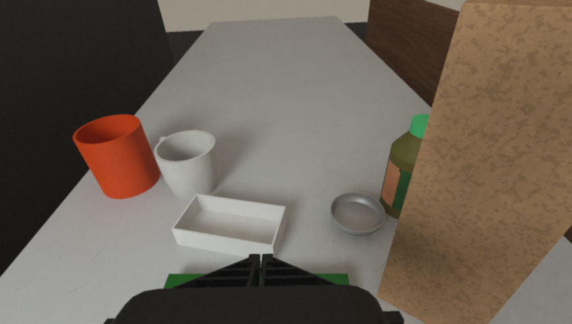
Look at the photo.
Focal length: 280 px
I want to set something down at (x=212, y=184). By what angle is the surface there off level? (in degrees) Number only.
80

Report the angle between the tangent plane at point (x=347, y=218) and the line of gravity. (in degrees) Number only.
90

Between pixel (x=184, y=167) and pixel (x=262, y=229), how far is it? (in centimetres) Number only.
12.1

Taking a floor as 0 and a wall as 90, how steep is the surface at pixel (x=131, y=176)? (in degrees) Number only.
90

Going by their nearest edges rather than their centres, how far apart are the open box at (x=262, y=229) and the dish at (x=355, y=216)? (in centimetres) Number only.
5.3

